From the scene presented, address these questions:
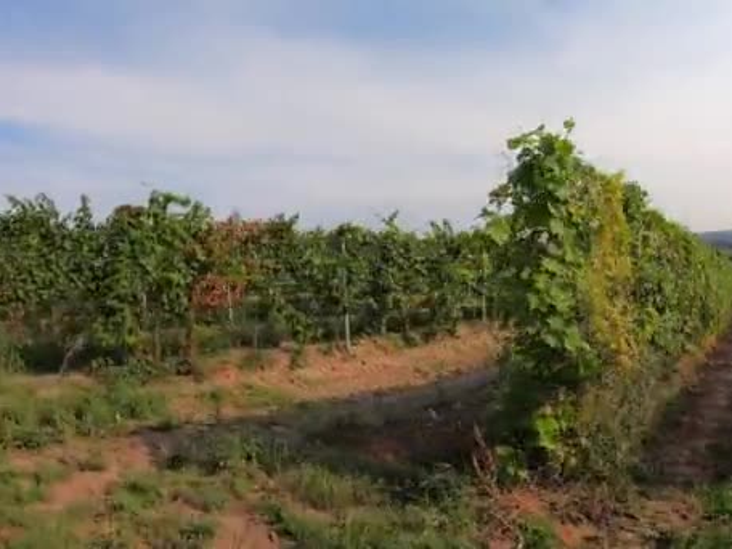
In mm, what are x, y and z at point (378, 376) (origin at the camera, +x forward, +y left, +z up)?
(15305, -211, -1767)

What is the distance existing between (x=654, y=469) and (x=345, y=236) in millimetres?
10085

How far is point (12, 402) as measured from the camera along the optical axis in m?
9.54

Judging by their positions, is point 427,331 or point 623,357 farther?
point 427,331

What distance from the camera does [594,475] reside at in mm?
8162

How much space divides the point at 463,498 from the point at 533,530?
699 millimetres

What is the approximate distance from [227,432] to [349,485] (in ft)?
6.72

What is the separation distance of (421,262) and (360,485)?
470 inches

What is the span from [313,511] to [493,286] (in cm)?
288

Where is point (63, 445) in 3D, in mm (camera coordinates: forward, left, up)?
(8765, 2946, -1668)

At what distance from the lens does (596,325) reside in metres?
8.23

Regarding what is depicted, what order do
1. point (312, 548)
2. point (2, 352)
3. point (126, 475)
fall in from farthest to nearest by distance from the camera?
1. point (2, 352)
2. point (126, 475)
3. point (312, 548)

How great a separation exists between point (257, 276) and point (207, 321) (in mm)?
1180

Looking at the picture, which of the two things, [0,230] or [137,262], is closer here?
[137,262]

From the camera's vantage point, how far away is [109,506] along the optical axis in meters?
7.24

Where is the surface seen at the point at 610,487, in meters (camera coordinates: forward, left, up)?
(8.09, -2.27, -1.97)

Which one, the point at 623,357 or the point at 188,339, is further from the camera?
the point at 188,339

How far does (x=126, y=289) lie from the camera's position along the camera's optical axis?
42.2 ft

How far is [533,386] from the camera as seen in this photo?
27.4 ft

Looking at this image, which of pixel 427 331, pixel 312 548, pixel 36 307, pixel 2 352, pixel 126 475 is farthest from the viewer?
pixel 427 331

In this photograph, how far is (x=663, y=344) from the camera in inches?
560

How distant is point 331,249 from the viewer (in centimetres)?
1788

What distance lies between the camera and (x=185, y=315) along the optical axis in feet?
44.6
